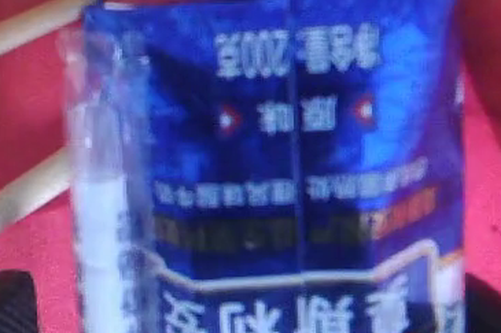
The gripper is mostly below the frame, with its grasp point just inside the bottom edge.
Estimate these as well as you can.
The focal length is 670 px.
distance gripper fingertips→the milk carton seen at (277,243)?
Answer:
4.5 cm
